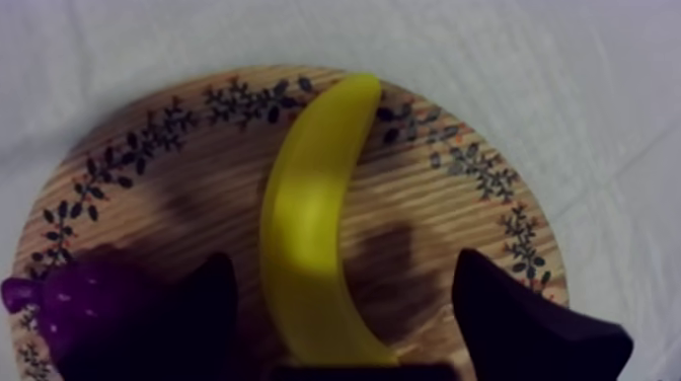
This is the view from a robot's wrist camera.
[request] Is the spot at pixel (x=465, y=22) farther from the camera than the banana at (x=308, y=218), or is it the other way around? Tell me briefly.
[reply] Looks like the spot at pixel (x=465, y=22).
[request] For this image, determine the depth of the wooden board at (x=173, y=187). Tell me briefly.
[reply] Somewhere near 16.5cm.
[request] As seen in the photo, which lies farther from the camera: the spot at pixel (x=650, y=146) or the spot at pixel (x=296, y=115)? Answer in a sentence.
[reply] The more distant is the spot at pixel (x=650, y=146).
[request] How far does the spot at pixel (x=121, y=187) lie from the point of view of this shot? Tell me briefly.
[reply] Around 16.1cm.
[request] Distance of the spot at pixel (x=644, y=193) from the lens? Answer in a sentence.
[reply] The camera is 21.0cm from the spot at pixel (x=644, y=193).
